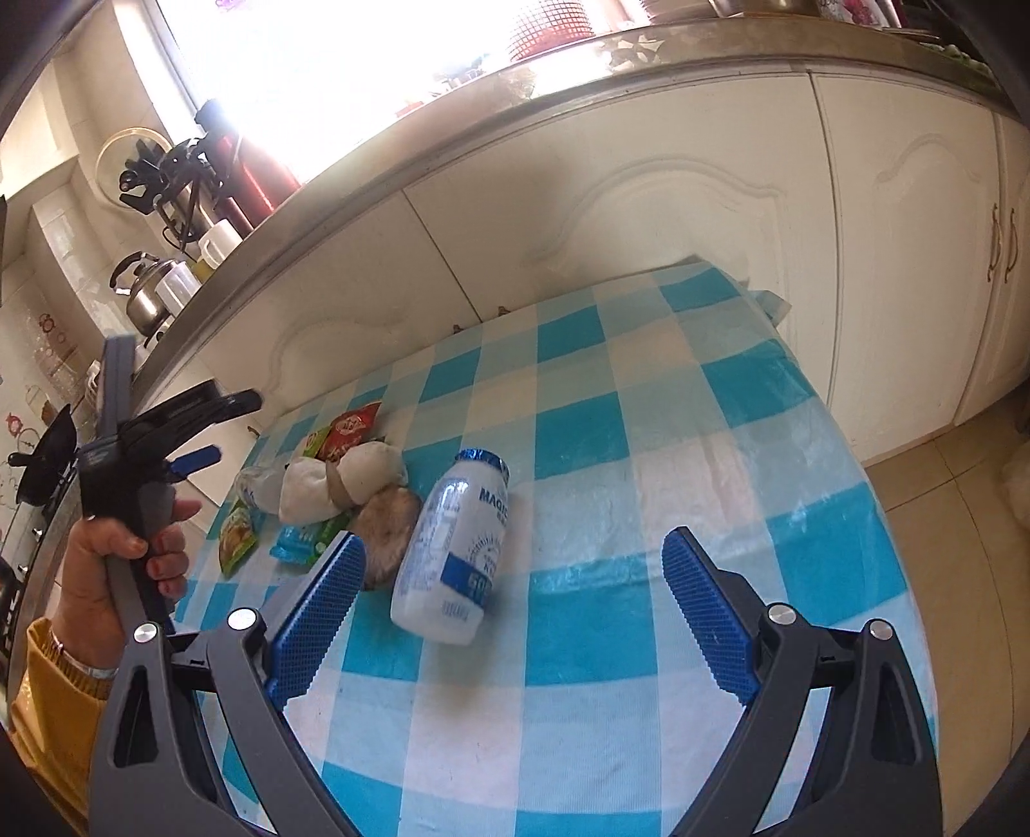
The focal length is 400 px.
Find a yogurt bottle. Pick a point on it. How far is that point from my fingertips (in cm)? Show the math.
Where the fingertips would meet: pixel (520, 536), depth ≈ 12.9 cm
Yogurt bottle: pixel (445, 579), depth ≈ 15.1 cm
Ahead = object depth − fingertip depth = 15.1 − 12.9 = 2.2 cm
Right of the fingertips ≈ -3.0 cm
Down from the fingertips ≈ 2.5 cm
Straight-line distance = √(ahead² + right² + down²) = √(2.2² + (-3.0)² + 2.5²) = 4.5 cm
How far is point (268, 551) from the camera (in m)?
0.28
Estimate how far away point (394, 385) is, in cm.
38.5
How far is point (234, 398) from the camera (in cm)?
23.8
